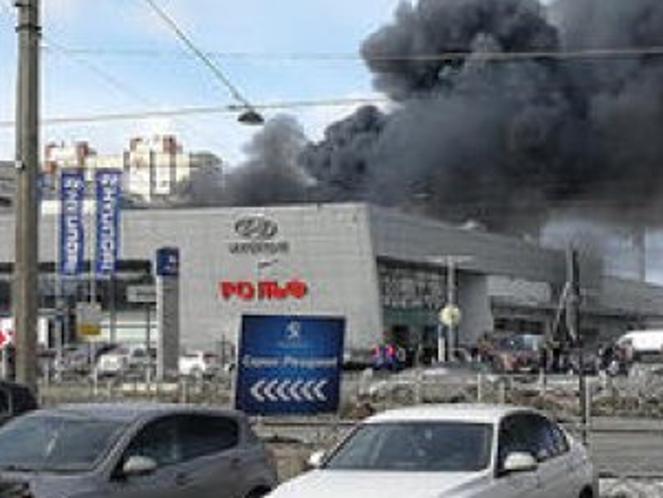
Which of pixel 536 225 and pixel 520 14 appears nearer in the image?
pixel 520 14

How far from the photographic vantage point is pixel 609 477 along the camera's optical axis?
52.2 feet

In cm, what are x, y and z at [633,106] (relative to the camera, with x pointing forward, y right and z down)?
(5448, 1174, -555)

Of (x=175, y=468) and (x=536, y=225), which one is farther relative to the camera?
(x=536, y=225)

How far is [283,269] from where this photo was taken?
7435 cm

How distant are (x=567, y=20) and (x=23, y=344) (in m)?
44.5

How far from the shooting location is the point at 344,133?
73.6m

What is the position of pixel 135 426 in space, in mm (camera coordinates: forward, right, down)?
(10717, -1471, 1336)

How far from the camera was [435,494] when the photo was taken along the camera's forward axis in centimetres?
925

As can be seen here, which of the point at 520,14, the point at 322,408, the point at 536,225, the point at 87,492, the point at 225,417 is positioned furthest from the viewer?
the point at 536,225

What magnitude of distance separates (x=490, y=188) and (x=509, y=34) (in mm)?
9531

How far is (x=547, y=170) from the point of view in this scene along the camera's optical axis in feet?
199

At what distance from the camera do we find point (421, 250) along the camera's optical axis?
7646 centimetres

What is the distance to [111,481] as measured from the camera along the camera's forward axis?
1018 centimetres

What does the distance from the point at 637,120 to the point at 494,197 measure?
46.9 feet

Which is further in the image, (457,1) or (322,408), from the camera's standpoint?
(457,1)

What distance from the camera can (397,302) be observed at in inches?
3049

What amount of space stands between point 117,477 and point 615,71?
48042 millimetres

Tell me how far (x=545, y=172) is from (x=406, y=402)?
2863 cm

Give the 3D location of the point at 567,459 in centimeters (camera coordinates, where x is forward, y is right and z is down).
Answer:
(1127, 191, 170)

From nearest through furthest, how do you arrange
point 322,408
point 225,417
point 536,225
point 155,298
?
point 225,417 < point 322,408 < point 155,298 < point 536,225

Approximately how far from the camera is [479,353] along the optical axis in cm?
6590

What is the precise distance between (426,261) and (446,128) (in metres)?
16.9
